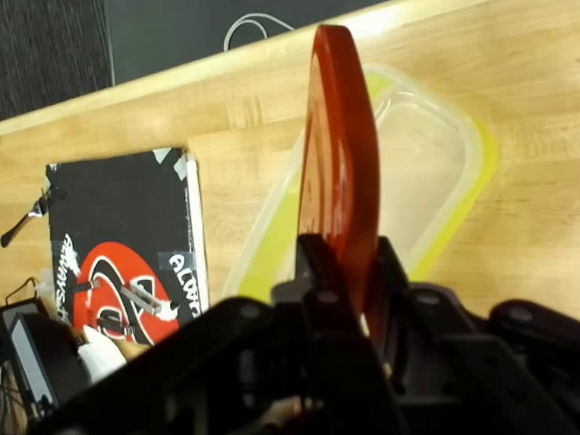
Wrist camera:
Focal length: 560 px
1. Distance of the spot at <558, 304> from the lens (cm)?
36.3 centimetres.
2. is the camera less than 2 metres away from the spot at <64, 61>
No.
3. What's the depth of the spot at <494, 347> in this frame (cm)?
The depth is 10.5 centimetres.
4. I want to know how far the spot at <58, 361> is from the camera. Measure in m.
Its depth is about 0.689 metres.
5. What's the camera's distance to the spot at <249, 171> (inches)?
That's 19.9 inches.
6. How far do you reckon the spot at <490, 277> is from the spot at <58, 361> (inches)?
Somewhere around 21.4 inches.
